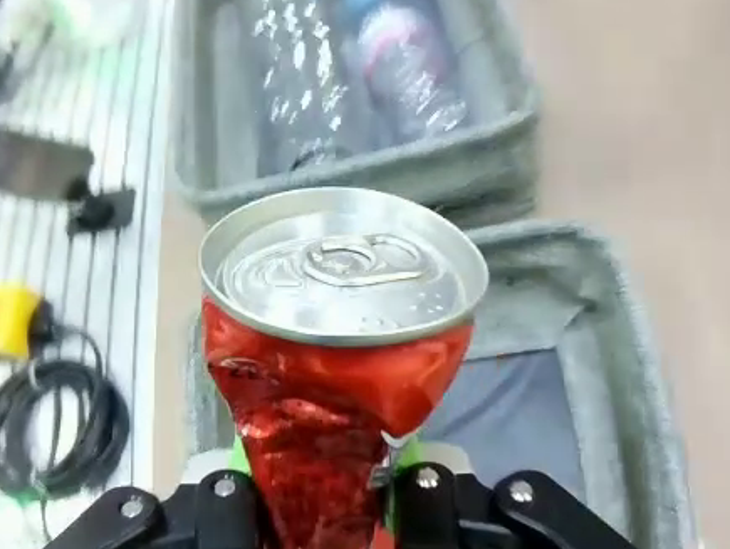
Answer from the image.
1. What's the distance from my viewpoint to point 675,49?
42.6 cm
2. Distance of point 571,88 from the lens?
42.5 cm
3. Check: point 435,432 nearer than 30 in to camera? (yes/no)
yes
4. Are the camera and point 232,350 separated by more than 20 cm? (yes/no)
no
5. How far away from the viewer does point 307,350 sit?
9.0 cm
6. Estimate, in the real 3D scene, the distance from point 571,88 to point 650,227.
12.6 cm
